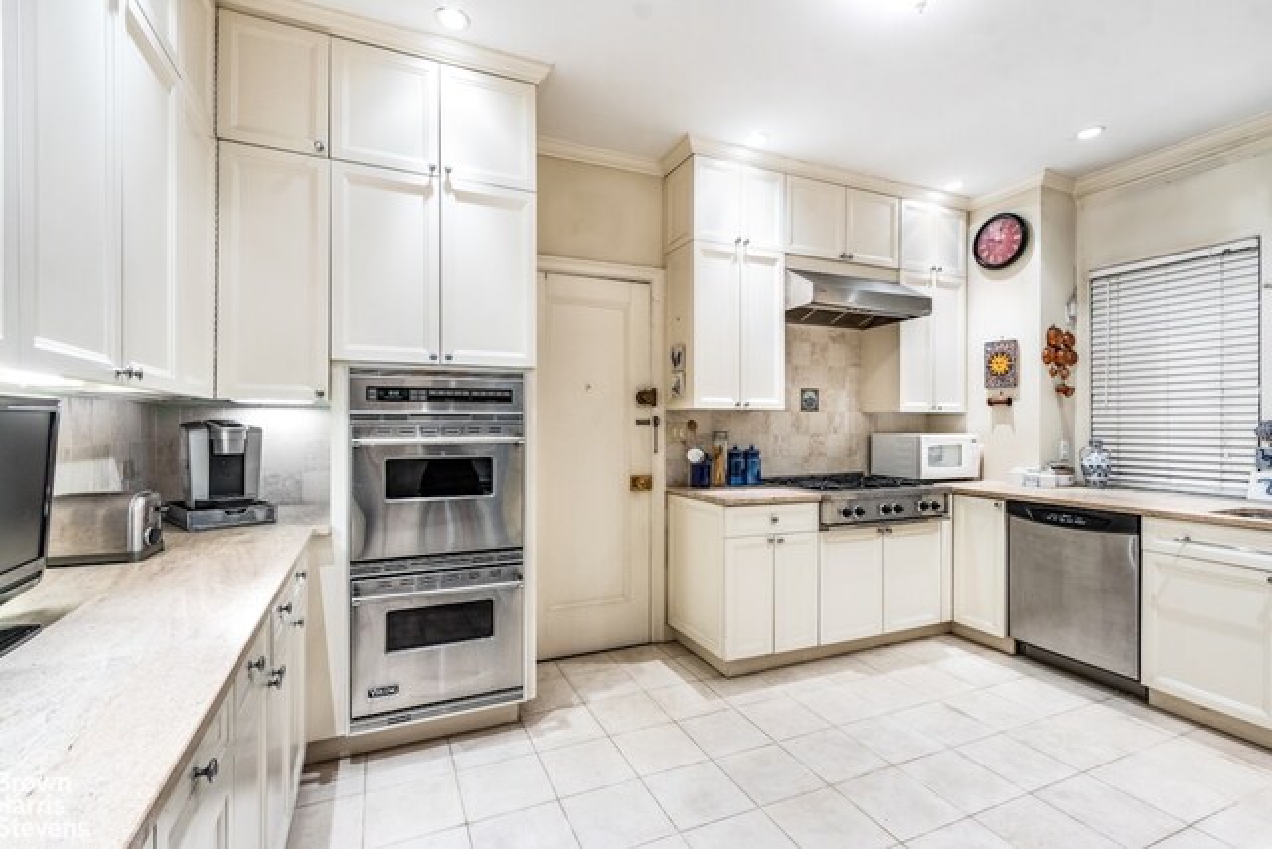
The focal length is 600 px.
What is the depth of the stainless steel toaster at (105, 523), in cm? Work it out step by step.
Endpoints: (49, 531), (162, 526)
True size: about 31.0 cm
Size in pixels = sqrt((162 - 49)^2 + (531 - 526)^2) = 113 px
Depth = focal length * true size / size in pixels = 600 * 31.0 / 113 = 164.6 cm
